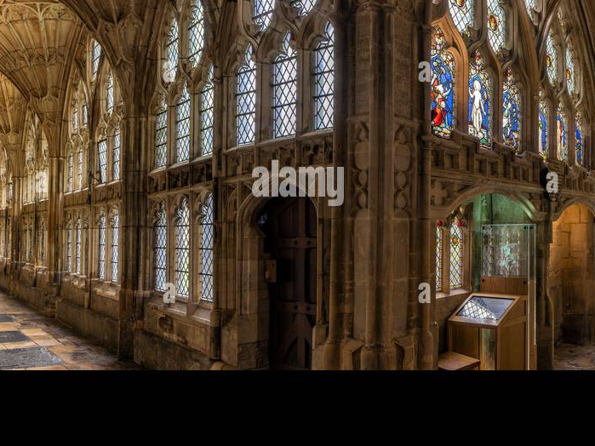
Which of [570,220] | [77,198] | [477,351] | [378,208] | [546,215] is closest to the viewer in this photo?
[378,208]

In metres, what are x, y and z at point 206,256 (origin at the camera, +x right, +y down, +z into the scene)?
(-1.68, 0.62, 10.20)

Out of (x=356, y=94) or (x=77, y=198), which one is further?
(x=77, y=198)

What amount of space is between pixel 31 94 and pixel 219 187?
44.4ft

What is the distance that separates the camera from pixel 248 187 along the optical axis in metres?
8.78

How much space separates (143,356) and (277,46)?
6.77m

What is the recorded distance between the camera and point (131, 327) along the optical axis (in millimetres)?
11893

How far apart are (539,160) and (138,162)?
8.36 meters

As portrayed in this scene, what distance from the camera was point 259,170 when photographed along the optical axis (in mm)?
8422

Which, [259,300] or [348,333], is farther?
[259,300]

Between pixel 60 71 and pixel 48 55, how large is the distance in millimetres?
601

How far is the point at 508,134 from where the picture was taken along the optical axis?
10099 millimetres

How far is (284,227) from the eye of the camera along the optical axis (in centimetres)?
909

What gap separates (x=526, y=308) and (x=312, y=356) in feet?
14.3

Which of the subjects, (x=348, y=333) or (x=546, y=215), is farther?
(x=546, y=215)

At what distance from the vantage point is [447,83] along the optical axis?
8.69 m

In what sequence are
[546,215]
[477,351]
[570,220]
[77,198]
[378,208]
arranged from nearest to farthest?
[378,208] < [477,351] < [546,215] < [570,220] < [77,198]

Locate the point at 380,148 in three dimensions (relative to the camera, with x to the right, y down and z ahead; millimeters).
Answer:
(1002, -904, 6710)

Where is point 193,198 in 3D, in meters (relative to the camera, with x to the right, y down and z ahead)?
(-1.93, -0.45, 10.28)

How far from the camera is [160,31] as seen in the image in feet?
39.5

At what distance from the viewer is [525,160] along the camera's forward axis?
399 inches

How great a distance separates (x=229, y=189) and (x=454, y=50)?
14.0 feet

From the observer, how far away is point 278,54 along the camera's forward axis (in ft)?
28.6
